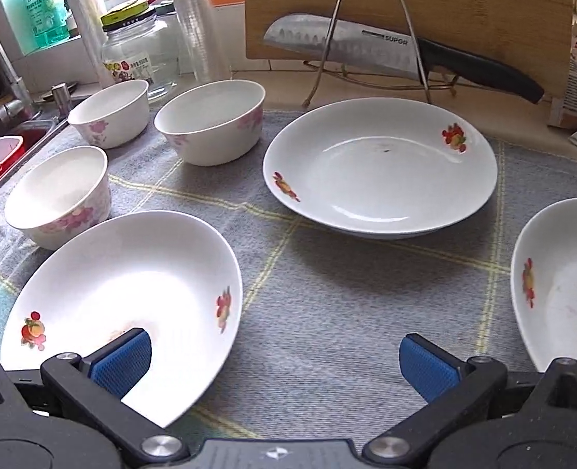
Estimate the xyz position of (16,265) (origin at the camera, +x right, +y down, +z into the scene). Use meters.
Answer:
(-0.267, 0.028, 0.311)

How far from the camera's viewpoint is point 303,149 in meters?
0.331

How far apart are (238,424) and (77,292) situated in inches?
6.46

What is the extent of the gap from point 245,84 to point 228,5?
0.199 meters

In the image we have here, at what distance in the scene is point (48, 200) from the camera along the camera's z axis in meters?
0.331

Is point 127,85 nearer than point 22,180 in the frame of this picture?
No

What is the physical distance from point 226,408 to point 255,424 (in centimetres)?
2.0

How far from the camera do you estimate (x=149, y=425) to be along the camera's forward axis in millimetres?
62

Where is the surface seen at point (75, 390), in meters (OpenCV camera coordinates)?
(-0.047, 0.034, 0.071)

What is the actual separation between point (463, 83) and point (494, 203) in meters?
0.226

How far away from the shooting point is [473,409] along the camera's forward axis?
0.225ft

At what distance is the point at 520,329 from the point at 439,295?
0.067 metres

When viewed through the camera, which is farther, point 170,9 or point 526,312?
point 170,9

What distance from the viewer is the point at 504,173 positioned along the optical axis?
0.971 feet

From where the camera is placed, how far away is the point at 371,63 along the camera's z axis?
360mm

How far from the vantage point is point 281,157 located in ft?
1.032

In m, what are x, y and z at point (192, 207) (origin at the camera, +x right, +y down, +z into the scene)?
(-0.083, -0.024, 0.326)

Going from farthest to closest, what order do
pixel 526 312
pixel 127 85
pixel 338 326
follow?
pixel 127 85
pixel 338 326
pixel 526 312

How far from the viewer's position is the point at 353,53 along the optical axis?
0.361 m

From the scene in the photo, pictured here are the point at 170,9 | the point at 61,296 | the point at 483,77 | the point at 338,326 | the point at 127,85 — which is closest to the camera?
the point at 338,326

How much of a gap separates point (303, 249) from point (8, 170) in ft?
1.591

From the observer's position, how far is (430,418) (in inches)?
2.53

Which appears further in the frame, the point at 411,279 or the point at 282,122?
the point at 282,122
